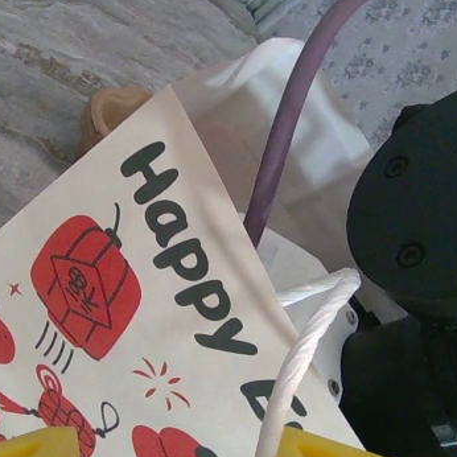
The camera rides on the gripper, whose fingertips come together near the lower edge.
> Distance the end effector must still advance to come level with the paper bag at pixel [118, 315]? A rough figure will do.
3 in in the pointing direction.
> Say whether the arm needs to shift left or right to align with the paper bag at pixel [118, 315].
For the paper bag at pixel [118, 315], it's left.
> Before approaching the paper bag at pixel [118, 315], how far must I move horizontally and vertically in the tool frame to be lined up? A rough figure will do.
Go 1 in left and 1 in down.
